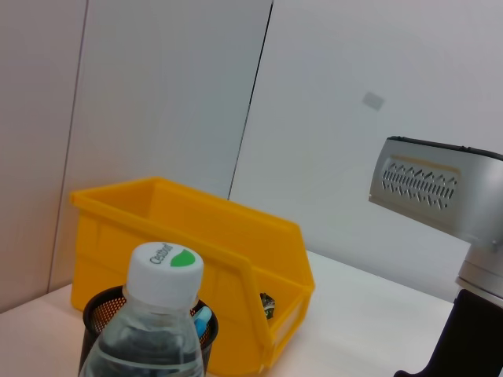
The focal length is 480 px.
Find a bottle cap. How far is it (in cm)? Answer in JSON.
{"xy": [165, 275], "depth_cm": 19.8}
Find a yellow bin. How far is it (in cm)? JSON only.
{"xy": [252, 250], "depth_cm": 52.9}
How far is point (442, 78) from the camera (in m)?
0.726
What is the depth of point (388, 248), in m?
0.799
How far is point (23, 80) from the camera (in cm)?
39.6
